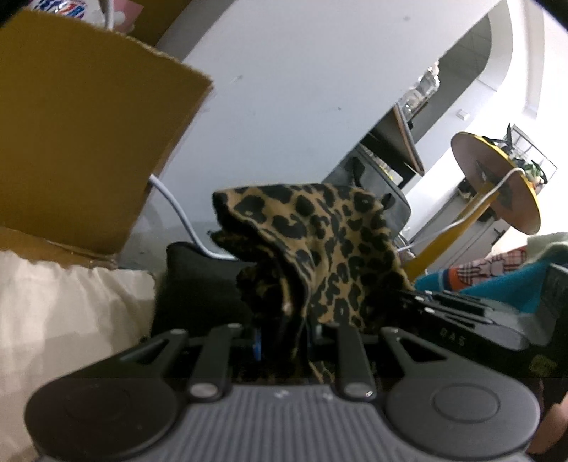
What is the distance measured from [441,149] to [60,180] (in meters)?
2.192

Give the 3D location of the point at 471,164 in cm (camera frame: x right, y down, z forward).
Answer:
(84.5, -38.1, 90.0)

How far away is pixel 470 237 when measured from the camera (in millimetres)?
2179

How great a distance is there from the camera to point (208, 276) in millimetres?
263

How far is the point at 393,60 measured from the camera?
0.794 feet

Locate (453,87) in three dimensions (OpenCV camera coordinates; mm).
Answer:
(2113, -1992, 2244)

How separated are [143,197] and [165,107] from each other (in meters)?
0.099

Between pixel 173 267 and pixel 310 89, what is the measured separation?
0.234m

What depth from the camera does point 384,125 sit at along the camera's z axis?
1.707 feet

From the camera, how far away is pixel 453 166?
182.6cm

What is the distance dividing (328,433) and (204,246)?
0.269 meters

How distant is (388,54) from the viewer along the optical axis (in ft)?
0.761

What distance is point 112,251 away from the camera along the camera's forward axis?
0.254 m

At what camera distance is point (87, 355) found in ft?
0.484

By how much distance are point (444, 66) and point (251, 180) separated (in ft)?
12.076

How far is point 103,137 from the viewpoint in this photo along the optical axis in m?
0.160

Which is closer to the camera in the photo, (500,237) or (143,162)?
(143,162)

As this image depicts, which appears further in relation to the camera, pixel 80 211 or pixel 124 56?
pixel 80 211

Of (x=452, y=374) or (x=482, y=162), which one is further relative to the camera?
(x=482, y=162)

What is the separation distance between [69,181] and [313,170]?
284 mm

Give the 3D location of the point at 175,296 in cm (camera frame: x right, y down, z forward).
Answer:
(-9.6, 4.3, 22.5)

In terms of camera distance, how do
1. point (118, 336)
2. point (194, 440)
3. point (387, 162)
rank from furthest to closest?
point (387, 162)
point (118, 336)
point (194, 440)

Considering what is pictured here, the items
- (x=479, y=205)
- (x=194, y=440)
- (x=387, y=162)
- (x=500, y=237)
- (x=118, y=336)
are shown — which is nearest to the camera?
(x=194, y=440)
